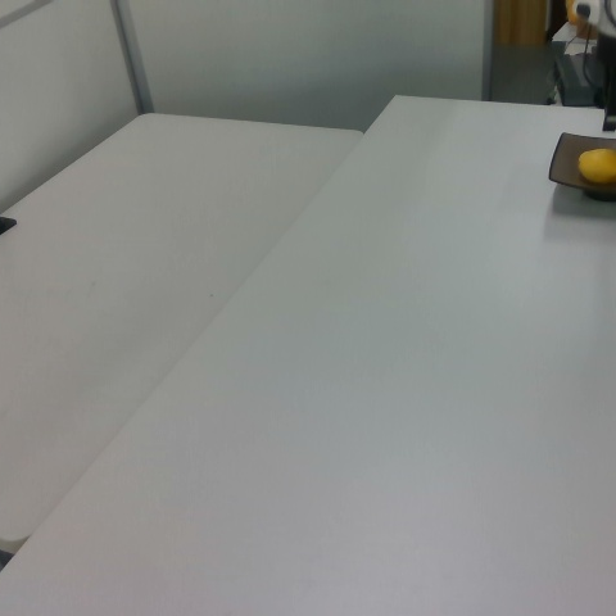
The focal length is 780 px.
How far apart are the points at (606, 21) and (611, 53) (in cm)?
5.5
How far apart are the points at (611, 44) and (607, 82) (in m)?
0.074
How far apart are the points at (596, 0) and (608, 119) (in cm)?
19.3
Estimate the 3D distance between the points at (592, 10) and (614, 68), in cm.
9.8
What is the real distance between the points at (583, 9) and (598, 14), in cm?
3.7
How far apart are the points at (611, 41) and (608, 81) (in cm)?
7.5
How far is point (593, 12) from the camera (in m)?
1.250
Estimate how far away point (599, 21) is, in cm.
124.2
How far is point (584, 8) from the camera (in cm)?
126.7
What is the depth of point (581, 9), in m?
1.273
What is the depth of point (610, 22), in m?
1.223
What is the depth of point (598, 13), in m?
1.242
